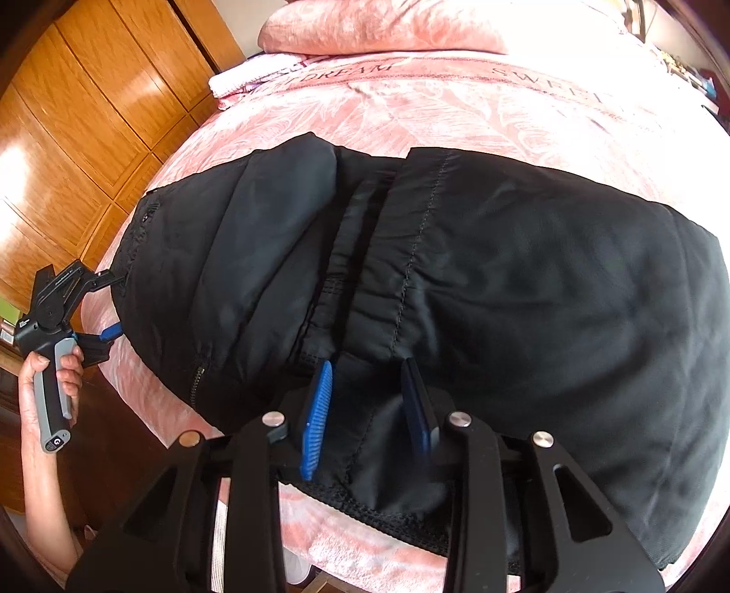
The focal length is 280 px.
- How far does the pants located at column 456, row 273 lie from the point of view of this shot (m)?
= 0.127
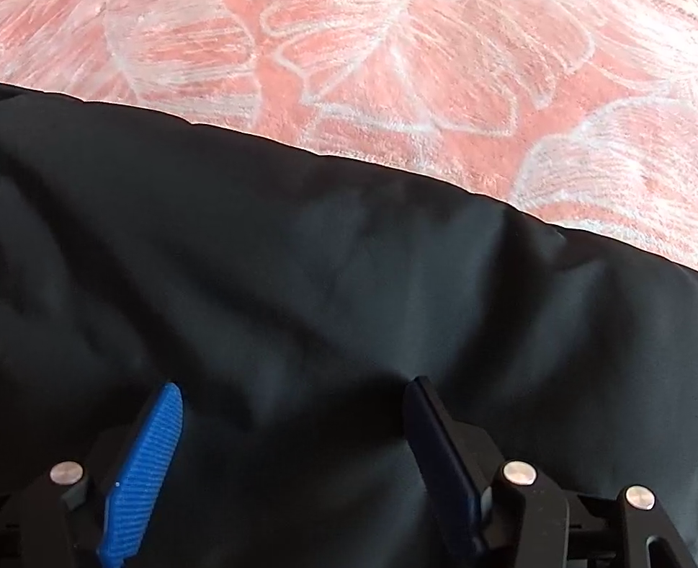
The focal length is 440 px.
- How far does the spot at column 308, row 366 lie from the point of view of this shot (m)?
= 0.118
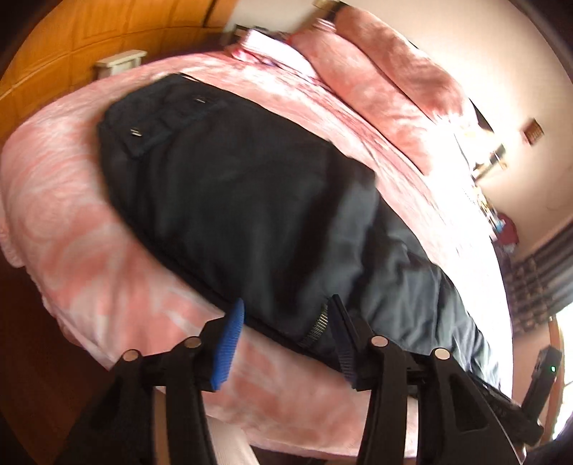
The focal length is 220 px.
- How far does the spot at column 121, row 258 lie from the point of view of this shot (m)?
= 0.136
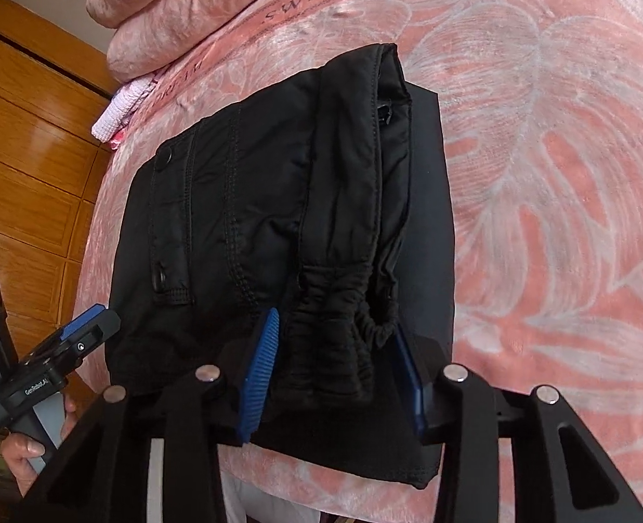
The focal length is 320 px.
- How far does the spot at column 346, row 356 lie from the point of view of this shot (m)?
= 0.108
